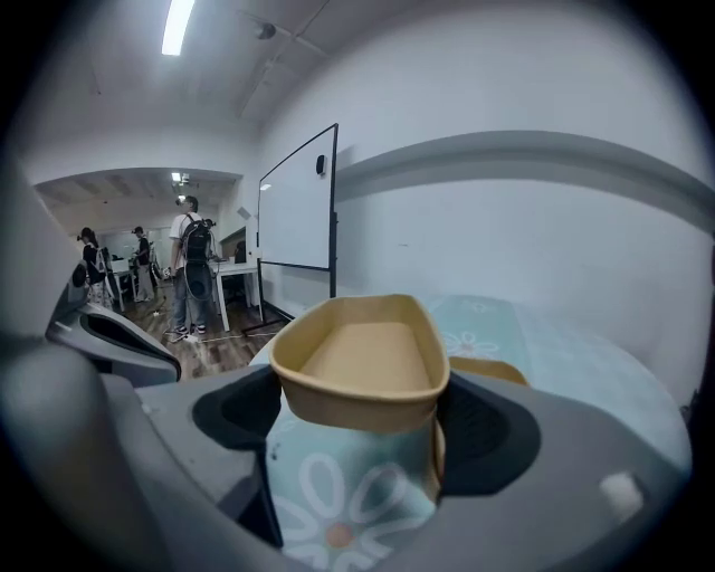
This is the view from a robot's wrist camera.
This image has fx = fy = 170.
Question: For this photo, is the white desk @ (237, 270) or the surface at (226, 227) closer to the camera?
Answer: the white desk @ (237, 270)

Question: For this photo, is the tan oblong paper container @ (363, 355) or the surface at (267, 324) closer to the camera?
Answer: the tan oblong paper container @ (363, 355)

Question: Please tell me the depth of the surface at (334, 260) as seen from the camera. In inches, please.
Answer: 37.8 inches

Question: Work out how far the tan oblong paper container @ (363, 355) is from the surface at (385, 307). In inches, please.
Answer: 2.0 inches

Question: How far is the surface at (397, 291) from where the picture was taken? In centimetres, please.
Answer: 104.2 centimetres

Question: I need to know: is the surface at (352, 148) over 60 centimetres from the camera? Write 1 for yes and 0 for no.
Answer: 1

